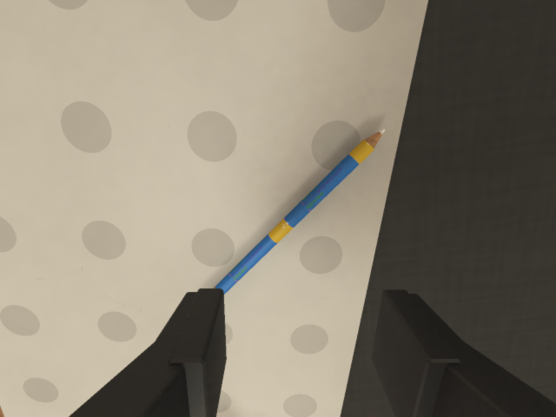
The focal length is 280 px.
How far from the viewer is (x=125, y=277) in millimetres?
164

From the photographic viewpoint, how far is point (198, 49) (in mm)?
124

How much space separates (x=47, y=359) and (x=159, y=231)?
12.7 centimetres

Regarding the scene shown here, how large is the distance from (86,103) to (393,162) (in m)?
0.148

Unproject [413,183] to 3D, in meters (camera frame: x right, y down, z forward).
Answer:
(0.069, -0.013, 0.145)

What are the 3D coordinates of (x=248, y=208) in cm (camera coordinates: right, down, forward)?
(-1.5, 0.0, 14.9)

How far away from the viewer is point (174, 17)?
12.0 centimetres

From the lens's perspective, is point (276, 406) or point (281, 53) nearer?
point (281, 53)

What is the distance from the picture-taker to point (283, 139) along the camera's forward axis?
0.448 feet

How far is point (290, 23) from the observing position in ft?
0.394

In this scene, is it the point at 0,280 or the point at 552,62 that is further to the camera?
the point at 0,280

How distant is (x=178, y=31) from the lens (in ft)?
0.399

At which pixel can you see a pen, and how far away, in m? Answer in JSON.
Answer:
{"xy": [301, 210], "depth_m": 0.142}

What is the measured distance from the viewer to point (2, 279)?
16.6 centimetres

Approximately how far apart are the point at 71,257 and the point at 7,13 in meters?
0.117

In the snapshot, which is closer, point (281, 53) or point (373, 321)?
point (281, 53)

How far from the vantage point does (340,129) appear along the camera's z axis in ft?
0.442

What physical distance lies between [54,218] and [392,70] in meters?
0.185
